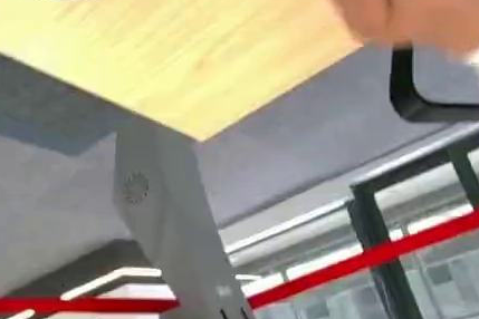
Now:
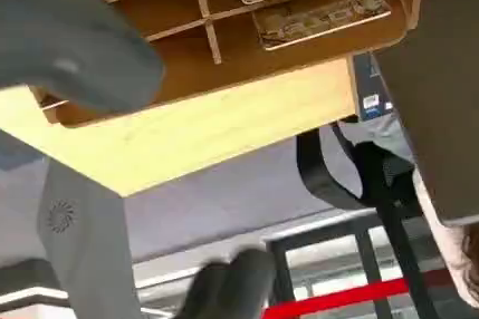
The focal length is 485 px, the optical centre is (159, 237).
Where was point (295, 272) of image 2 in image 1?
[387, 215]
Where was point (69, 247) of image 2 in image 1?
[150, 218]
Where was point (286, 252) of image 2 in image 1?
[375, 194]
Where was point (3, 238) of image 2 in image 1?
[83, 223]
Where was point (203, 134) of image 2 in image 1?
[286, 49]
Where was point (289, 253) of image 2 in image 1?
[379, 195]
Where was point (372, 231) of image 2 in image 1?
[472, 155]
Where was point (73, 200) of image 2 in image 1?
[145, 168]
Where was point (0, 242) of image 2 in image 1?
[80, 228]
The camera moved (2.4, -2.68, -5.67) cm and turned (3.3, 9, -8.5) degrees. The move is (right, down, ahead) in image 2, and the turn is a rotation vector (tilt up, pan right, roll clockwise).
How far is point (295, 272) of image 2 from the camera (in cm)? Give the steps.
In image 1: (387, 215)
Lens distortion: small
Corrected for the turn = (387, 215) rotated by (-3.3, -9, 8.5) degrees = (299, 270)
Disparity in x = 299 - 295 = 4 px, too small to triangulate
Depth ≈ 359.7 cm
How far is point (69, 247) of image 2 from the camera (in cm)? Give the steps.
In image 1: (150, 218)
Lens distortion: small
Corrected for the turn = (150, 218) rotated by (-3.3, -9, 8.5) degrees = (74, 239)
Disparity in y = 239 - 247 = -8 px, too small to triangulate
Depth ≈ 133.5 cm
